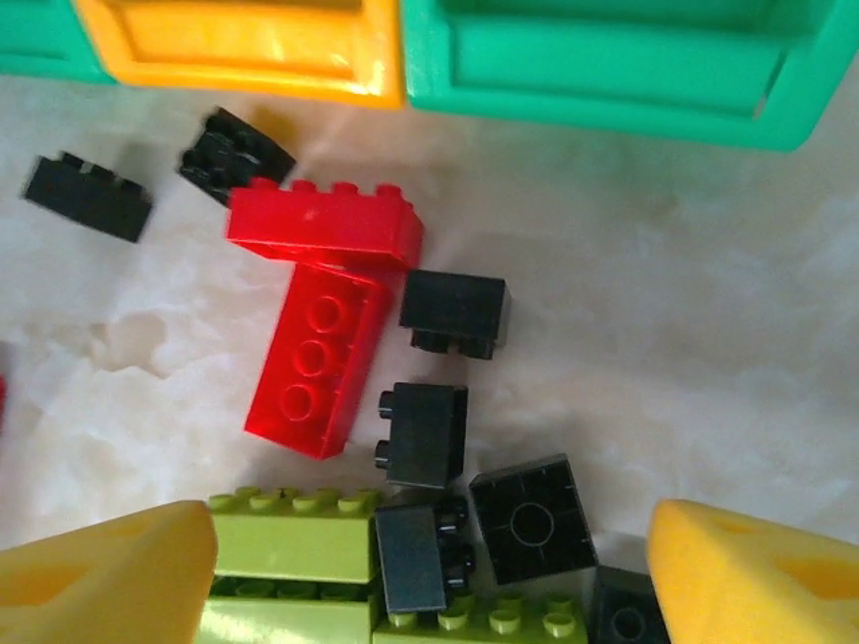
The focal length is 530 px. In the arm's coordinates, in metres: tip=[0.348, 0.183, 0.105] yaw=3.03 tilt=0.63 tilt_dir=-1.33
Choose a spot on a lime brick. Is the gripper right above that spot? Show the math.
Lime brick: pixel (285, 533)
Spot straight below the gripper: (490, 469)
Offset right in the picture ≈ -0.064 m
Offset up in the picture ≈ -0.020 m
Picture right, in the arm's axes = (cos(yaw), sin(yaw)) = (cos(3.03), sin(3.03)) = (-0.994, 0.111)
Picture up, in the arm's axes = (-sin(yaw), cos(yaw)) = (-0.111, -0.994)
Move = offset right * picture right + offset up * picture up = -0.064 * (-0.994, 0.111) + (-0.020) * (-0.111, -0.994) = (0.066, 0.013) m
Goal = tip + move = (0.348, 0.183) + (0.066, 0.013) = (0.414, 0.196) m
Length of the move = sqrt(0.066^2 + 0.013^2) = 0.067 m
Lined up (within 0.02 m)? 0.067 >= 0.02, so no
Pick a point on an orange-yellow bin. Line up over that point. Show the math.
Orange-yellow bin: pixel (332, 50)
Spot straight below the gripper: (490, 469)
Offset right in the picture ≈ -0.045 m
Offset up in the picture ≈ 0.135 m
Picture right, in the arm's axes = (cos(yaw), sin(yaw)) = (cos(3.03), sin(3.03)) = (-0.994, 0.111)
Picture up, in the arm's axes = (-sin(yaw), cos(yaw)) = (-0.111, -0.994)
Move = offset right * picture right + offset up * picture up = -0.045 * (-0.994, 0.111) + 0.135 * (-0.111, -0.994) = (0.030, -0.139) m
Goal = tip + move = (0.348, 0.183) + (0.030, -0.139) = (0.378, 0.044) m
Length of the move = sqrt(0.030^2 + (-0.139)^2) = 0.142 m
Already lined up (within 0.02 m)? 0.142 >= 0.02, so no
